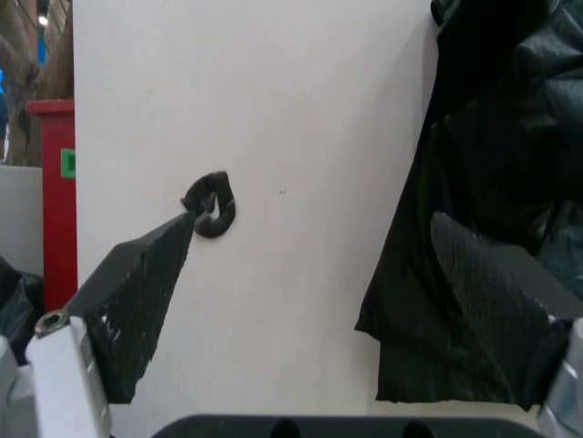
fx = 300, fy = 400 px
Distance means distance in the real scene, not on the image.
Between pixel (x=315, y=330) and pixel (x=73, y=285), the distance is 0.459 metres.
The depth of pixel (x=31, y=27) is 0.673 metres.
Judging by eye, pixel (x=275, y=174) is 0.382 metres from the camera.
